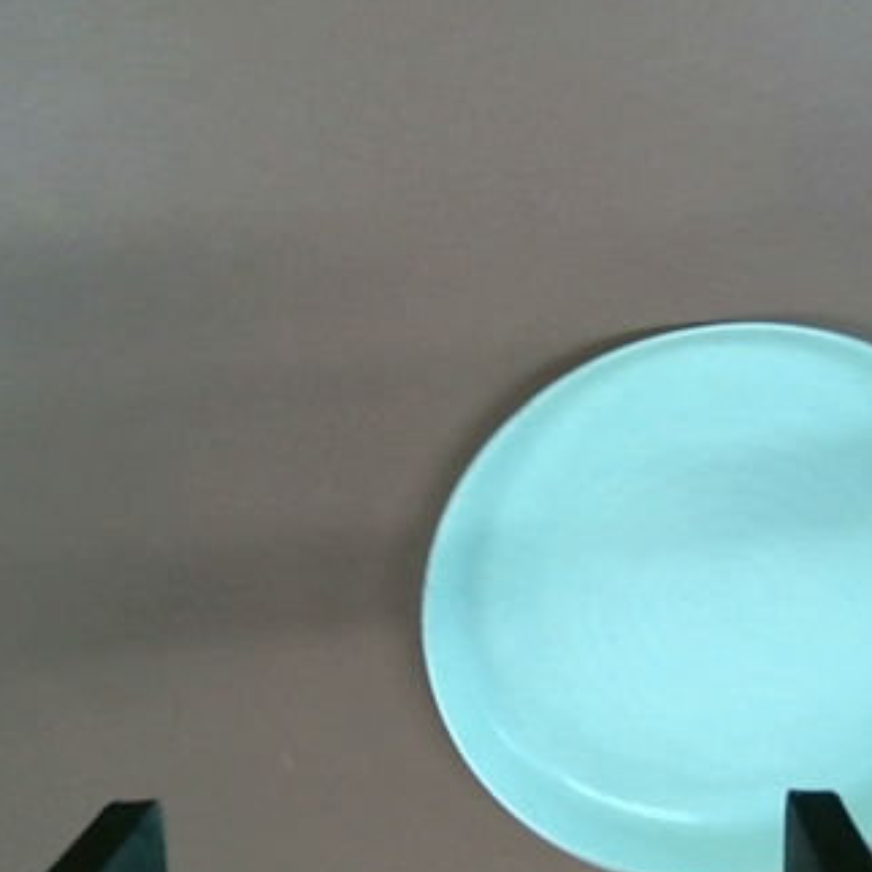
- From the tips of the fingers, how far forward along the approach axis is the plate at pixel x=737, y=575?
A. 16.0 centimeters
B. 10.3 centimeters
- A.
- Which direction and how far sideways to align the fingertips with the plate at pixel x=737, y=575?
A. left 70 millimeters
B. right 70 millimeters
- B.
